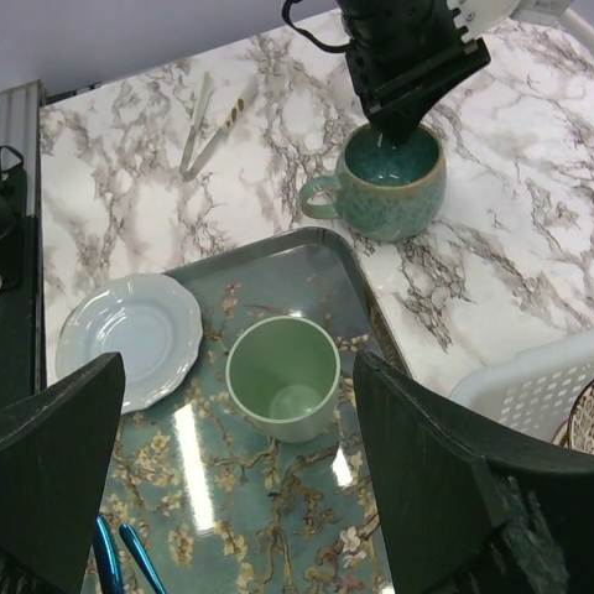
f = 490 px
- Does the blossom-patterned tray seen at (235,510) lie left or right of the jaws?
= left
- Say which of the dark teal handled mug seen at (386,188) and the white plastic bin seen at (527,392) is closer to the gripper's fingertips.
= white plastic bin
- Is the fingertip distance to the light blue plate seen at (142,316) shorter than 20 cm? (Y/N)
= N
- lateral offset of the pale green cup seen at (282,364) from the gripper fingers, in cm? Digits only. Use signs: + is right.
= 2.8
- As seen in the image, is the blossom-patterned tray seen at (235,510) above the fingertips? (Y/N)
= N
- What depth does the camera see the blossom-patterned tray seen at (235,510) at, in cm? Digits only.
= 39.1
